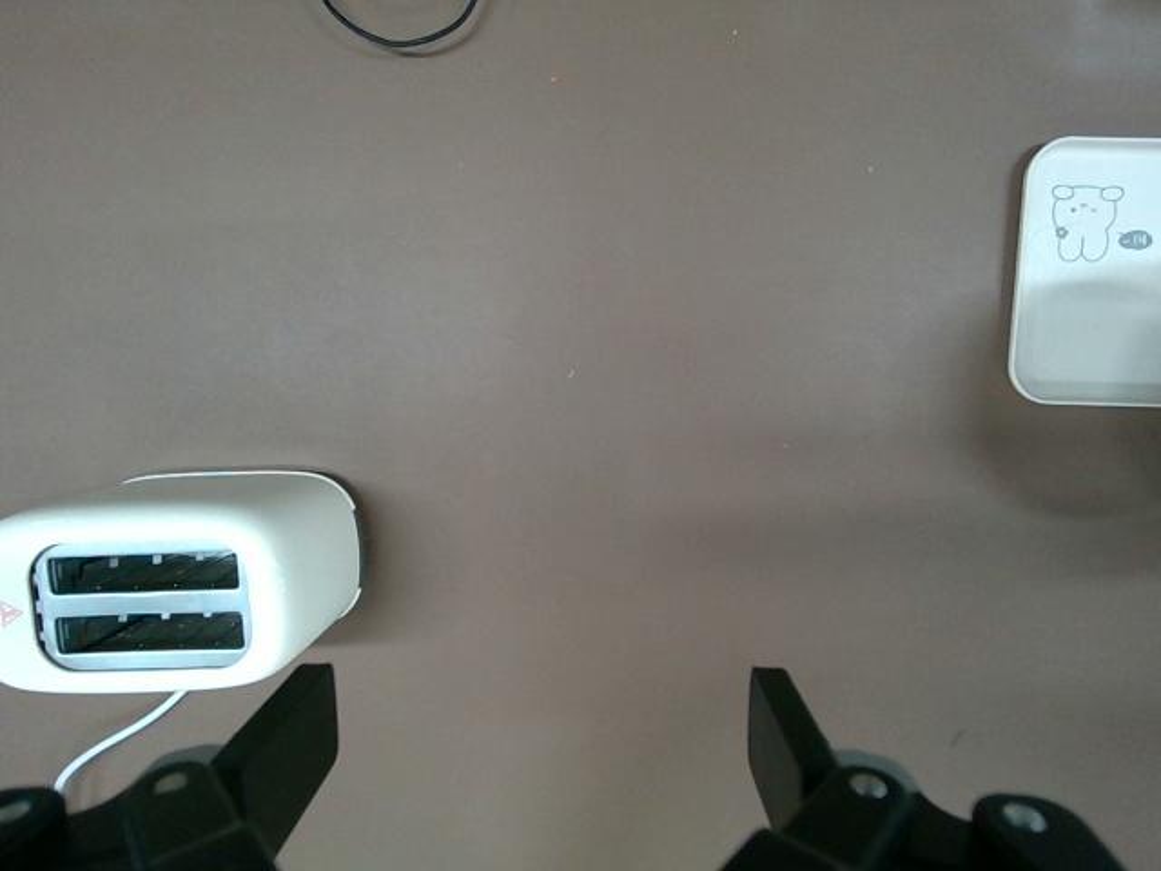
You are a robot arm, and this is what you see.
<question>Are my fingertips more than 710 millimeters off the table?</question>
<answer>Nope.</answer>
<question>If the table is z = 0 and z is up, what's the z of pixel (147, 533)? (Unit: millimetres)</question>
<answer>About 144 millimeters.</answer>
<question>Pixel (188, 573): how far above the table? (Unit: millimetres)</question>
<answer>About 95 millimeters.</answer>
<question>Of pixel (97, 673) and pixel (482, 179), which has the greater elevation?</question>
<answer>Pixel (97, 673).</answer>
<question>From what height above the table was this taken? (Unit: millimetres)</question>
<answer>About 609 millimeters.</answer>
